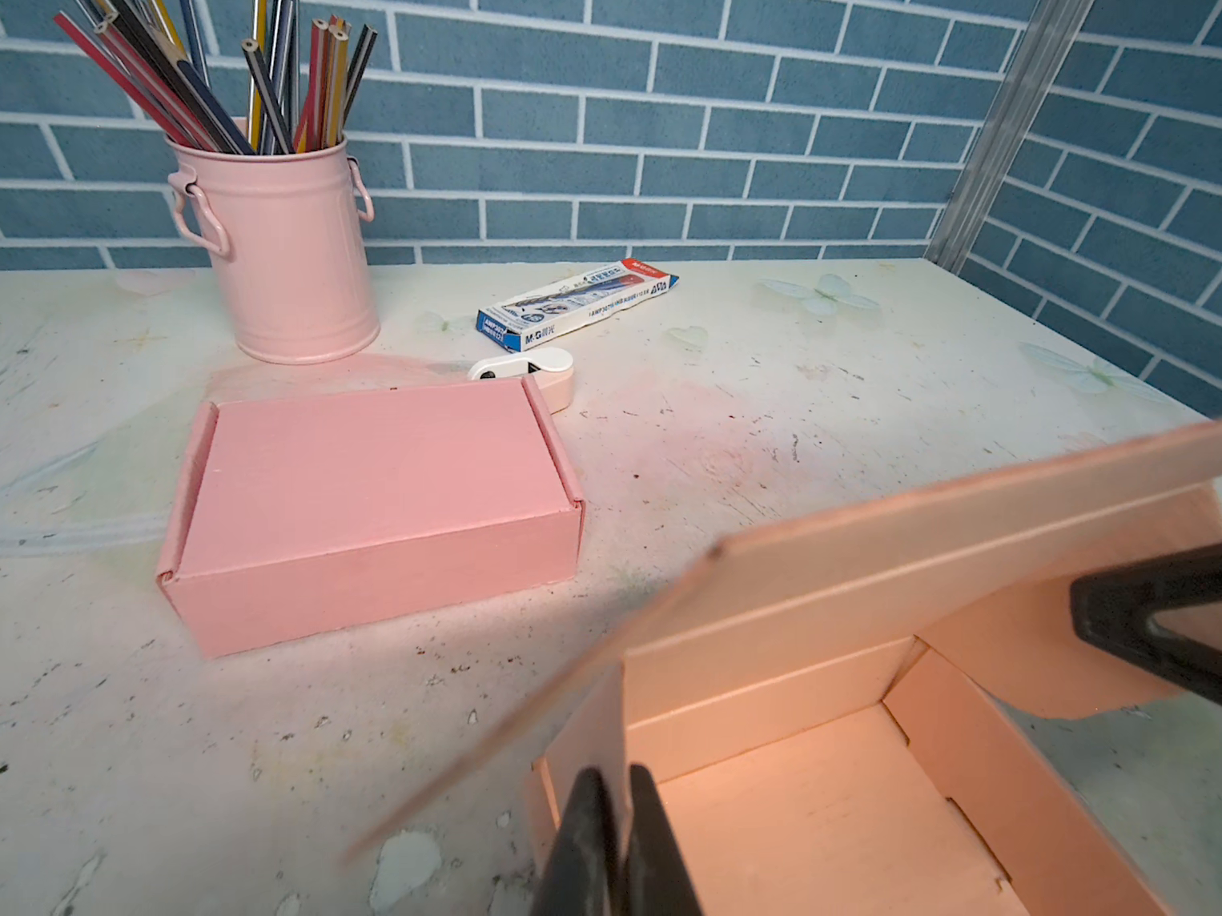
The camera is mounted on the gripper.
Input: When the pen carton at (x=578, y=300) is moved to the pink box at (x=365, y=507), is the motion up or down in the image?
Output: down
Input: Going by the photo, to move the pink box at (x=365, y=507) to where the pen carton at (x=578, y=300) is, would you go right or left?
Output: right
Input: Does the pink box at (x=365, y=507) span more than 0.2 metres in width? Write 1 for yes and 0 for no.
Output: 0
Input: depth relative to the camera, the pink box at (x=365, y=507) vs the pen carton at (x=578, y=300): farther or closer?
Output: closer
